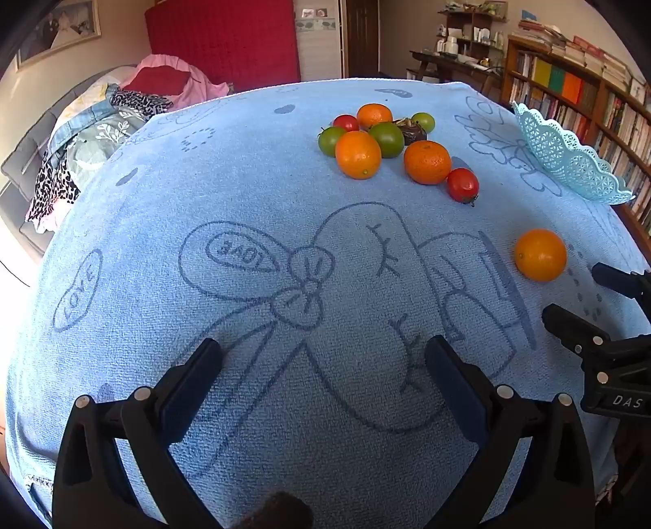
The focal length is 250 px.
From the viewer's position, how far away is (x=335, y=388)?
10.0 cm

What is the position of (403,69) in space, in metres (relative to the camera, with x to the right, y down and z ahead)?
(1.300, -3.217, 2.937)

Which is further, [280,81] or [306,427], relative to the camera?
[280,81]

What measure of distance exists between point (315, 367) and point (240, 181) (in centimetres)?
16.1

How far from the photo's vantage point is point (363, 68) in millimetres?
3833

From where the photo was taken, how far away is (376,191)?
0.589ft

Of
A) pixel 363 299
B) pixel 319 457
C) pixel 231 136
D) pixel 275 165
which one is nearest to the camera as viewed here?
pixel 319 457

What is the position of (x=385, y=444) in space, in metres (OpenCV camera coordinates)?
(0.026, 0.073, 0.083)

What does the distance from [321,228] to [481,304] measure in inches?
4.25

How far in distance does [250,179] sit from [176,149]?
16.1cm

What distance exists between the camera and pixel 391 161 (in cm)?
20.5

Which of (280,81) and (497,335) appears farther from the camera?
(280,81)

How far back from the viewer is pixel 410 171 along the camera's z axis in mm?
176

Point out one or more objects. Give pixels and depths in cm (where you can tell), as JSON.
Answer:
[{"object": "desk", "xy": [454, 65]}, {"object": "pale blue lattice basket", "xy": [570, 159]}, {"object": "blue towel", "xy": [204, 183], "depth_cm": 19.5}]

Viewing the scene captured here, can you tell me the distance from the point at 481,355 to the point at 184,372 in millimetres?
135

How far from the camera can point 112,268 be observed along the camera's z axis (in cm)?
14.1

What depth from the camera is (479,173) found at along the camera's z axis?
0.647 ft

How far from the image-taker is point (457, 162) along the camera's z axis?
209 millimetres
